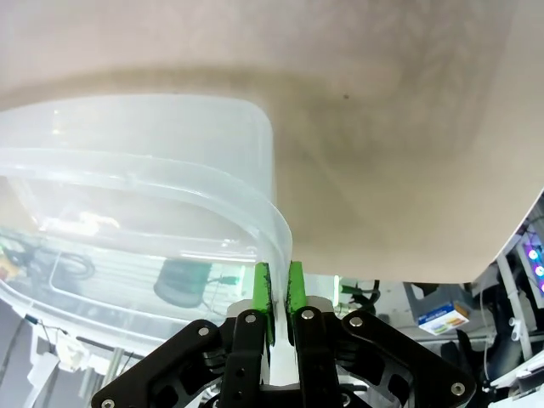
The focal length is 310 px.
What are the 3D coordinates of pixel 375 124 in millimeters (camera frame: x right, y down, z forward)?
(62, -51, 173)

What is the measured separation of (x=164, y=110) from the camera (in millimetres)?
177

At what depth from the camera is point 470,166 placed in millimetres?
182

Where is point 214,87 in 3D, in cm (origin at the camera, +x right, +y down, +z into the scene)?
(-3.4, -7.1, 16.8)

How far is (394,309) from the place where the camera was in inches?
84.79

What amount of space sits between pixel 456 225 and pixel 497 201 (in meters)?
0.04

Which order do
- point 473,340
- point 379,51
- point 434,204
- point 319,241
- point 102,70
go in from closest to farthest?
point 379,51 → point 102,70 → point 434,204 → point 319,241 → point 473,340

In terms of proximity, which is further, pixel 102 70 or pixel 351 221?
pixel 351 221

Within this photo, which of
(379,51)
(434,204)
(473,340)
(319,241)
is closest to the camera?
(379,51)

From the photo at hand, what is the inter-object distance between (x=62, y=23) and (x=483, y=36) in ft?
0.82

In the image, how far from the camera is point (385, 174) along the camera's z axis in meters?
0.20

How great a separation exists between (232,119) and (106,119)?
0.285 feet

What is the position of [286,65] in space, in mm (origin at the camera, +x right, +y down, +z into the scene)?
(7, -78, 155)

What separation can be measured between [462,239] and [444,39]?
17.3 centimetres

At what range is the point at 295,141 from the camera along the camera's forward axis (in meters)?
0.19

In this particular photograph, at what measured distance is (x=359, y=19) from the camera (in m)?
0.13

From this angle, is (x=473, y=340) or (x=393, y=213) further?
(x=473, y=340)

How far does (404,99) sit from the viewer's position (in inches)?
6.25

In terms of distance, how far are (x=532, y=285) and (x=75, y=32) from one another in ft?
6.89

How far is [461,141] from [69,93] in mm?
269

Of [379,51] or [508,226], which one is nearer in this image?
[379,51]

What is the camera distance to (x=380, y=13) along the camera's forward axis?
12.7 centimetres

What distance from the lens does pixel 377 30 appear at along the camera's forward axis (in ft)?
0.44
